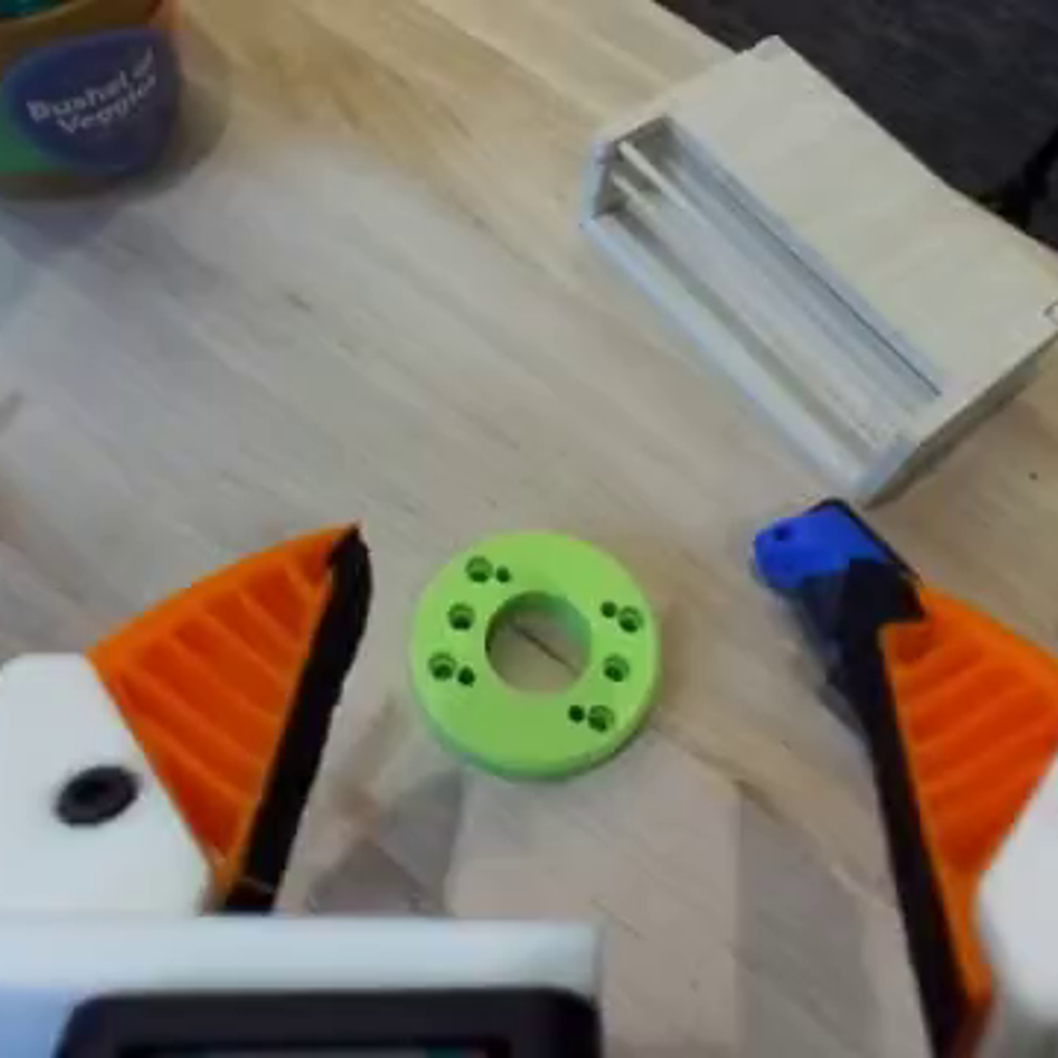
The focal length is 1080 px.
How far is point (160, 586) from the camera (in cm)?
38.5
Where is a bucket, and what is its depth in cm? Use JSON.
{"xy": [33, 101], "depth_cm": 39.1}
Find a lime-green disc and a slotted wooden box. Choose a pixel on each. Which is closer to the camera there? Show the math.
Lime-green disc: pixel (530, 736), depth ~ 36.1 cm
Slotted wooden box: pixel (856, 295), depth ~ 42.1 cm
Depths: 36.1 < 42.1
Answer: lime-green disc
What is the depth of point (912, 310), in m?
0.42
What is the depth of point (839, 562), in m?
0.39
